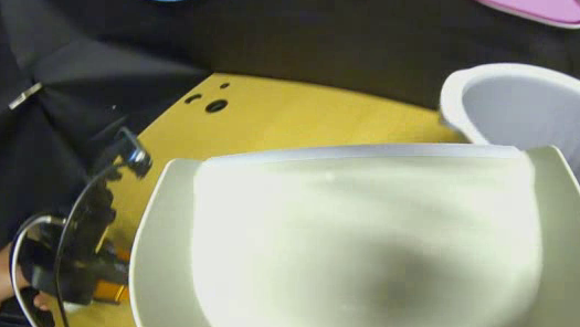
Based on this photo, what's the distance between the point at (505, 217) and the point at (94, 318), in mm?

580

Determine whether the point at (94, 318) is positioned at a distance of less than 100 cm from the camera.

yes

